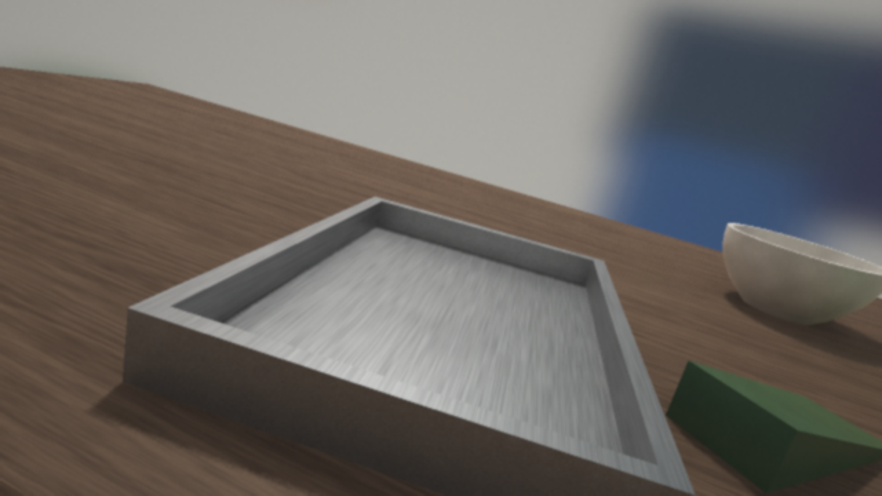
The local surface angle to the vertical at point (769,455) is 0°.
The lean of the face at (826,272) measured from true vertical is 6°.
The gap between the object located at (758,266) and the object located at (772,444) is 13.3 centimeters.
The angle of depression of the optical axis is 16°.
